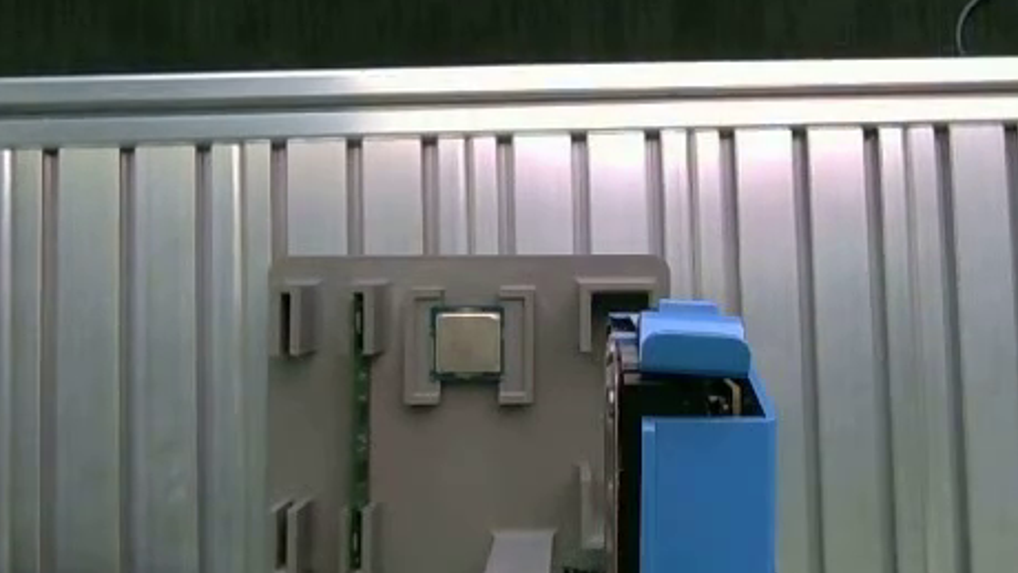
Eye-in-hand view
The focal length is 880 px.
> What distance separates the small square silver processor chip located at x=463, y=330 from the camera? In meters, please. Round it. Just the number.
0.44
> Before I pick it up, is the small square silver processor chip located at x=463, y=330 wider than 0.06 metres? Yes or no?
No.
